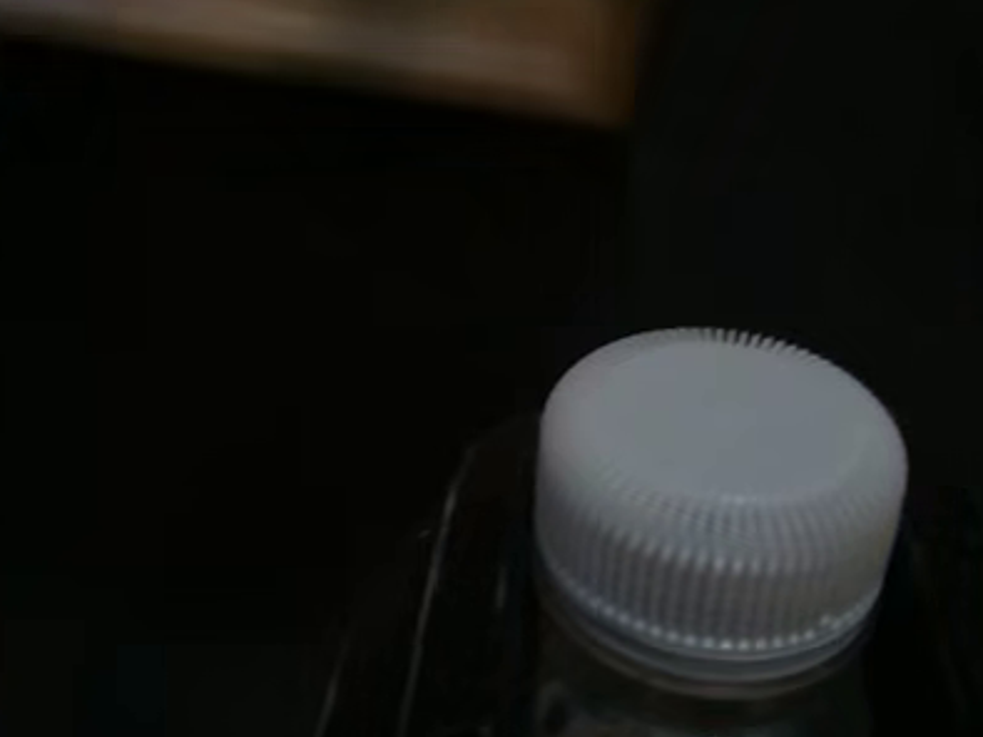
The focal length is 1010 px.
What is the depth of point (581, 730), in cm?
7.4
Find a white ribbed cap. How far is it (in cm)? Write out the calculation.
Location: (720, 499)
Edge pixels: (538, 486), (894, 530)
Span in pixels = √((894 - 538)² + (530 - 486)²) = 359 px
True span ≈ 2.6 cm
Depth = focal length × true span / span in pixels = 1010 × 2.6 / 359 = 7.3 cm
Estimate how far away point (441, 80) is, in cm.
52.6
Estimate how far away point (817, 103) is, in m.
0.573
